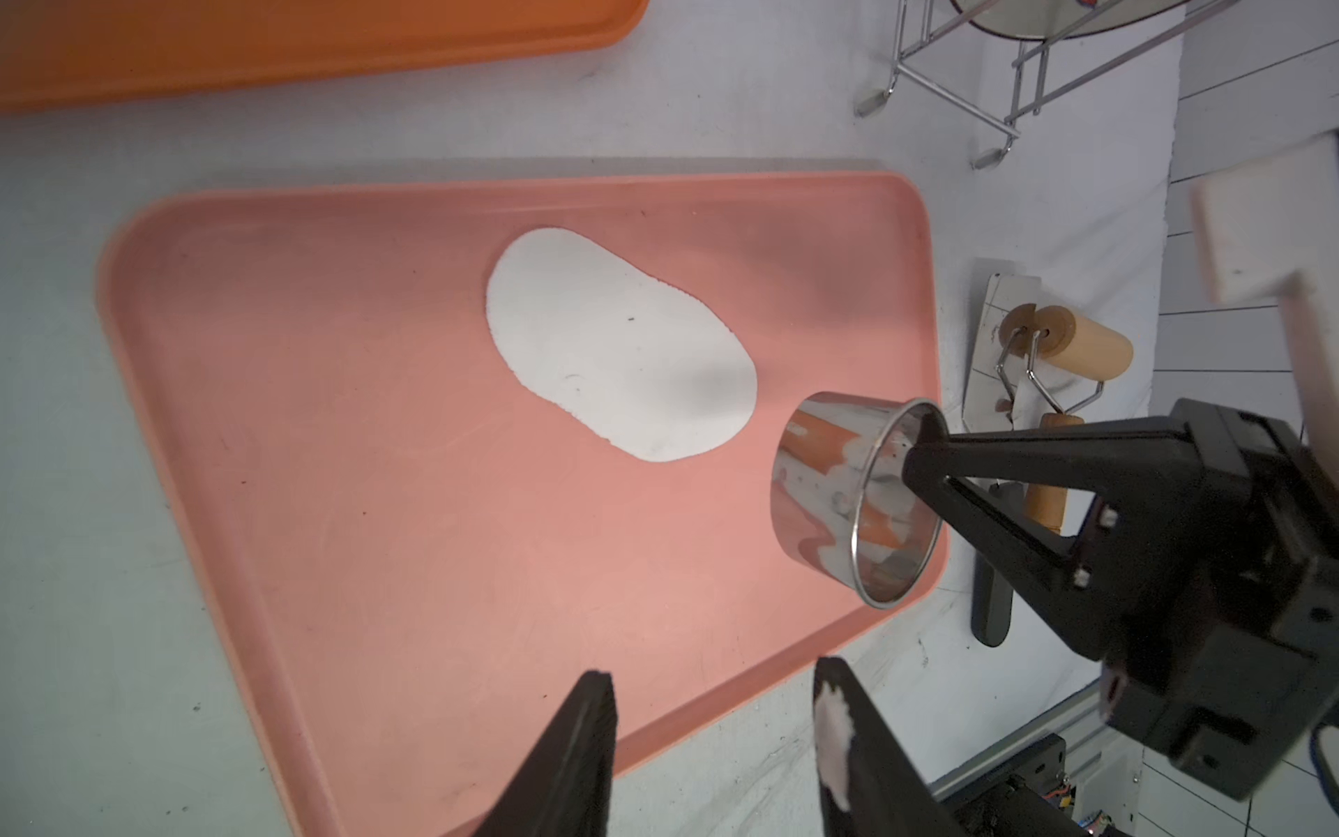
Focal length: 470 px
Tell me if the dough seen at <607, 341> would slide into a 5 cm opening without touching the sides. No
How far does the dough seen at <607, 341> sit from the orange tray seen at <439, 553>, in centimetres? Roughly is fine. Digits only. 12
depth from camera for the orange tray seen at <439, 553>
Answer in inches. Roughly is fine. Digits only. 8
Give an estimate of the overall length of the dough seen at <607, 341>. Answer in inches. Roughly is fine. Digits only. 6
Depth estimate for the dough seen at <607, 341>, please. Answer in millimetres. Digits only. 229
